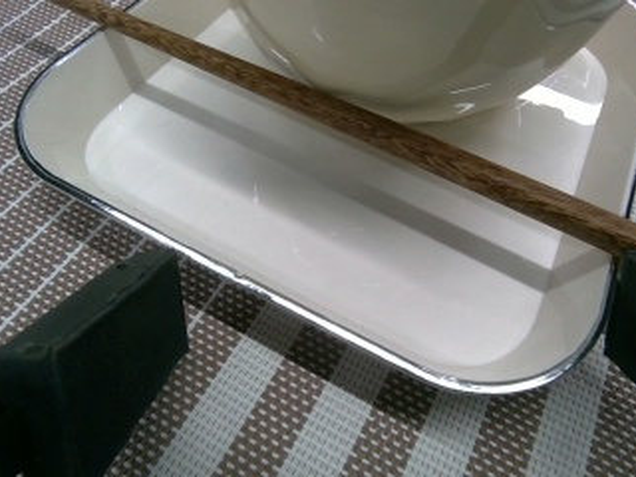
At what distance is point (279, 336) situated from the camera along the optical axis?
0.340 ft

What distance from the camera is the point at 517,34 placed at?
78 mm

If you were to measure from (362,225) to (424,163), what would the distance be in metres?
0.025

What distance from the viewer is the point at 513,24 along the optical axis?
0.249ft

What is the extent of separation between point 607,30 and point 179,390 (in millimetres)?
174

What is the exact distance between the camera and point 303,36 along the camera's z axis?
0.093 metres

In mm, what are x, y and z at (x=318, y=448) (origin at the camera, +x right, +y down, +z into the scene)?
(0, 44, 91)

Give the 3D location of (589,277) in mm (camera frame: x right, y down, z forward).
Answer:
(62, 9, 93)

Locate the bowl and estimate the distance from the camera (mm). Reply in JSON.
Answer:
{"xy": [412, 50], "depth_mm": 84}

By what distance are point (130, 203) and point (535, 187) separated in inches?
4.06

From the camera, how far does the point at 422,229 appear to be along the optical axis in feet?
0.376

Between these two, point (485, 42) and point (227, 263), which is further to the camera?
point (227, 263)

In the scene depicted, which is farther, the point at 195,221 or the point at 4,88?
the point at 4,88

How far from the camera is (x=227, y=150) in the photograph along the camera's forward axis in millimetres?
130

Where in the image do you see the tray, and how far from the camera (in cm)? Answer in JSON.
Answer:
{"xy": [74, 110], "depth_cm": 12.8}

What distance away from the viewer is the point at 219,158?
12.9cm

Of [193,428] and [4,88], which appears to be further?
[4,88]

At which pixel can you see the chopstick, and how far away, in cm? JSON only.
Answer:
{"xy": [402, 150], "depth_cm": 10.2}

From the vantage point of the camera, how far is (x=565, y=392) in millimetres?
94

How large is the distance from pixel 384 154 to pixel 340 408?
72mm
